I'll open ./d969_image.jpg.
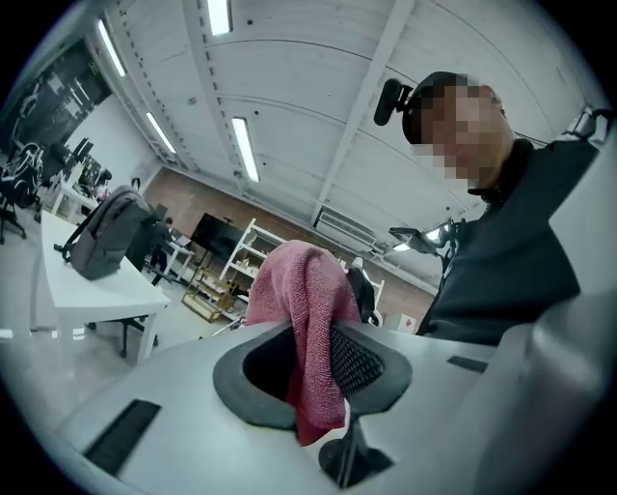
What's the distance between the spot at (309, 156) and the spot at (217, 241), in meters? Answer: 2.54 metres
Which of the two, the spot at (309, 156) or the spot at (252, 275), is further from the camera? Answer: the spot at (252, 275)
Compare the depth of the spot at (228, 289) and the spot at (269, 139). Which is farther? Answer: the spot at (228, 289)
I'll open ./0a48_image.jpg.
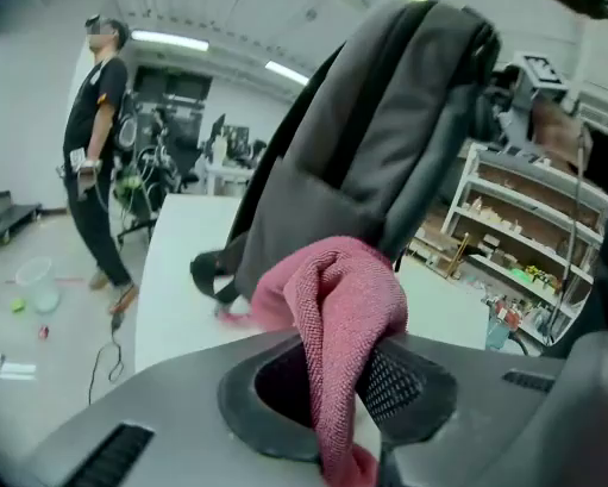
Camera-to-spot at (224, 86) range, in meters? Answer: 3.42 metres
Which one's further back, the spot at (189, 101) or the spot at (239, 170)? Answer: the spot at (189, 101)
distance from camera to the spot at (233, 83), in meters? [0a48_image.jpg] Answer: 3.46 metres
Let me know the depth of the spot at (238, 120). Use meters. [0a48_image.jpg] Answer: 3.99 metres
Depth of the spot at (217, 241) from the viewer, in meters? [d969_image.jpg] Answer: 2.90 metres
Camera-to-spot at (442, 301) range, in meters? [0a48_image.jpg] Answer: 0.31 metres
